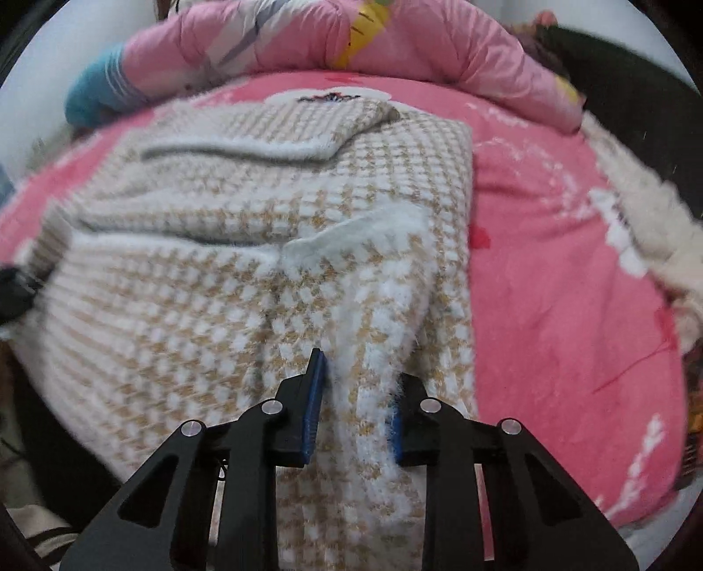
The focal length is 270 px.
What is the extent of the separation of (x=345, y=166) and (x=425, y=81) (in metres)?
0.48

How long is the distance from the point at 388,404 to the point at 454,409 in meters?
0.03

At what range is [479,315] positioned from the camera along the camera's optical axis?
0.15 metres

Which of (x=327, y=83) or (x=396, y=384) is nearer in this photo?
(x=396, y=384)

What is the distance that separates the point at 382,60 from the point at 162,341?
60.1cm

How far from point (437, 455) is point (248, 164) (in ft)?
0.69

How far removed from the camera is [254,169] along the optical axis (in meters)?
0.18

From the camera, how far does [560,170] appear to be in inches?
10.47

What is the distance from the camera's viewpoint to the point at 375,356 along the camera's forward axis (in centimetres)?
9.9

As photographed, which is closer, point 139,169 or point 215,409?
point 215,409

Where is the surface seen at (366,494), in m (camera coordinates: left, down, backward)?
(-0.007, 0.078, -0.082)

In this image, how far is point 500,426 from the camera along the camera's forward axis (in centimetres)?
6.7

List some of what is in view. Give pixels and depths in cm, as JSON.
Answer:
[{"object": "pink blanket", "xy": [549, 264], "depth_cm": 17.2}, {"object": "garment", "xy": [220, 286], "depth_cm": 13.1}]

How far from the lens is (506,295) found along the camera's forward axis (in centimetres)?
15.6

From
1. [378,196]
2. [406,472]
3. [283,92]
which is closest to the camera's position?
[406,472]

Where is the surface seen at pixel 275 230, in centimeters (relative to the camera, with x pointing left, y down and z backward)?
(3.8, -3.2, -13.8)

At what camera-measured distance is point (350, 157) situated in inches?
7.16

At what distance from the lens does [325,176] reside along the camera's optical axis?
0.551ft
